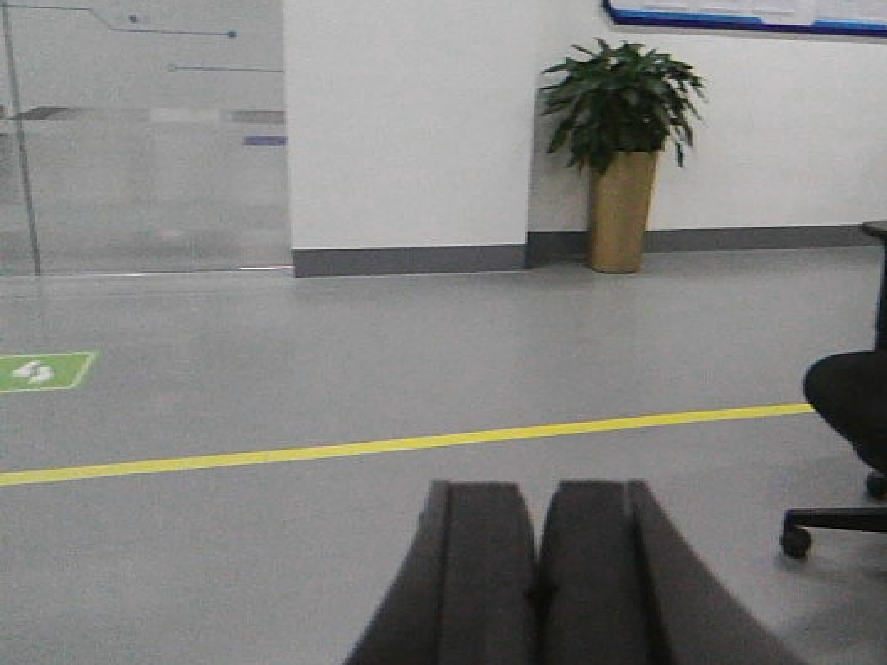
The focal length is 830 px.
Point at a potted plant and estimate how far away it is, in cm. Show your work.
Pixel: (623, 100)
Endpoints: (589, 244), (632, 43)
Size in the image = sqrt((632 - 589)^2 + (244 - 43)^2) = 206 px
Actual size ≈ 84.8 cm
Depth = focal length * actual size / size in the image = 830 * 84.8 / 206 = 341.7 cm
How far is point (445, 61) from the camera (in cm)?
319.1
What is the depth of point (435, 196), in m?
3.346
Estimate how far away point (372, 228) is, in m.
3.321
